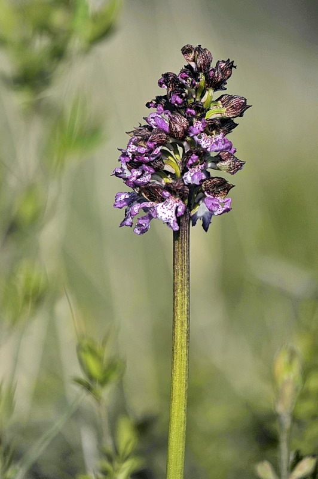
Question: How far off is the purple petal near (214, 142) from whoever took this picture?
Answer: 0.389 m, roughly.

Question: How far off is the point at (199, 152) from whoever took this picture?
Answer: 0.389 m, roughly.

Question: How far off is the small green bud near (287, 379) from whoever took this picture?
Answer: 0.409 m, roughly.

